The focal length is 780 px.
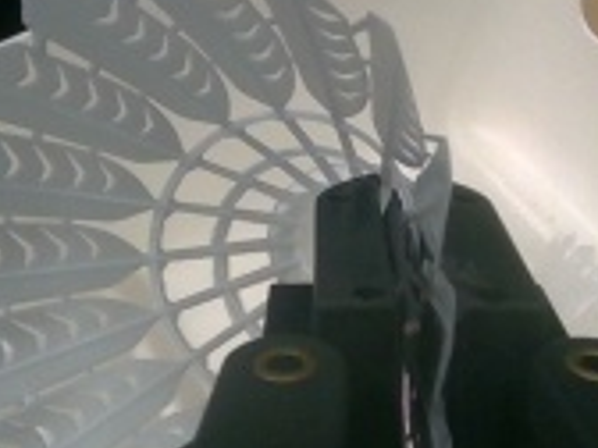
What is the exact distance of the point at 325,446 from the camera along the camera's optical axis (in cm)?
6.2

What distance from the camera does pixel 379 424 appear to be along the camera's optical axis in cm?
8.0

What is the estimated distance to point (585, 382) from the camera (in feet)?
0.22

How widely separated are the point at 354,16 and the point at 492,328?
0.26 m

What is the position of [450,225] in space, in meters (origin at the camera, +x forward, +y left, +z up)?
(0.097, -0.019, 0.000)

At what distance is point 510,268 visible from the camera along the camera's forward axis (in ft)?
0.28

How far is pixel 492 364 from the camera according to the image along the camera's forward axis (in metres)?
0.08

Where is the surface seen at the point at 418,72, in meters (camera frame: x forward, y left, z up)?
(0.362, -0.057, 0.071)

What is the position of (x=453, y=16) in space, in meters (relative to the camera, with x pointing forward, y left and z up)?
(0.342, -0.070, 0.093)

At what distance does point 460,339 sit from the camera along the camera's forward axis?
0.08m

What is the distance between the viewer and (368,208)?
11.2 centimetres

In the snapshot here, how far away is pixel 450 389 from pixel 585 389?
0.01 metres

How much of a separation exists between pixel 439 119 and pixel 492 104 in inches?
1.09

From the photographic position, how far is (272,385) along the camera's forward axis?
0.227 ft

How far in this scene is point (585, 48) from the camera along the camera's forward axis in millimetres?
316

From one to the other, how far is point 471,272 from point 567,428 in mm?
25
